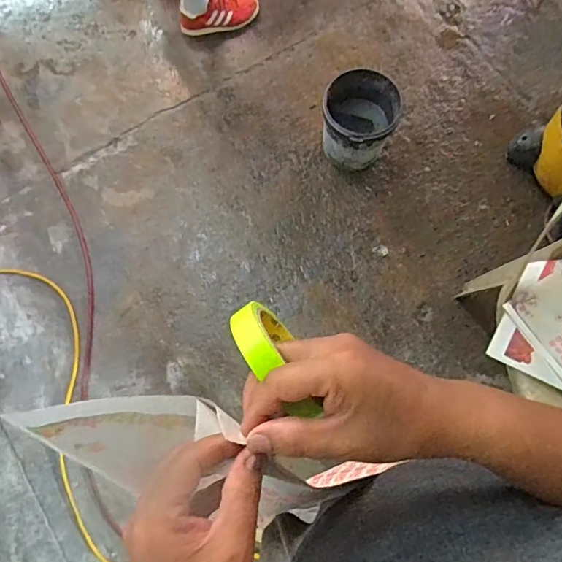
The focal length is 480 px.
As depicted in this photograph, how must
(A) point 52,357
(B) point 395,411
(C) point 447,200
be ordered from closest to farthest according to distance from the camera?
(B) point 395,411 < (A) point 52,357 < (C) point 447,200

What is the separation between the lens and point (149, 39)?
183.2 centimetres

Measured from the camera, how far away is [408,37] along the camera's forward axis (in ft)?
5.899

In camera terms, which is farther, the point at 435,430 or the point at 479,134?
the point at 479,134

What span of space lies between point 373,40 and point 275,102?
0.452 metres

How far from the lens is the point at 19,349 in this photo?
1.472 metres

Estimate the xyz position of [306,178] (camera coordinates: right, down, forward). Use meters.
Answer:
(0.088, -0.348, 1.645)

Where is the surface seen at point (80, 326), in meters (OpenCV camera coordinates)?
(-0.619, 0.141, 1.497)

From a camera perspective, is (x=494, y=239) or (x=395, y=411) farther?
(x=494, y=239)

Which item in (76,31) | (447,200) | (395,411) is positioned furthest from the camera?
(76,31)

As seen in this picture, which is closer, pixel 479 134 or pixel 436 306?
pixel 436 306

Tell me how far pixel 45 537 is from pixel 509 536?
56.25 inches

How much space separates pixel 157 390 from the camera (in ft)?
4.748

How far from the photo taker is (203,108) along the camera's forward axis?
5.600ft

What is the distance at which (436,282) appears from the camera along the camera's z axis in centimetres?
153.0

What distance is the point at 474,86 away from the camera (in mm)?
1757

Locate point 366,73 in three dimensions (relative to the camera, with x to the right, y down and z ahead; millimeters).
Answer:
(261, -638, 1487)

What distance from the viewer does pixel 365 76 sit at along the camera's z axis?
1484mm

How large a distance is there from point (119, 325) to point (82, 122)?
750mm

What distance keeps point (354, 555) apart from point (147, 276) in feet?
4.298

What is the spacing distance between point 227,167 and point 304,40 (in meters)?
0.587

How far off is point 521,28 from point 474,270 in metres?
1.082

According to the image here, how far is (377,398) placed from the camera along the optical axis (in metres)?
0.283
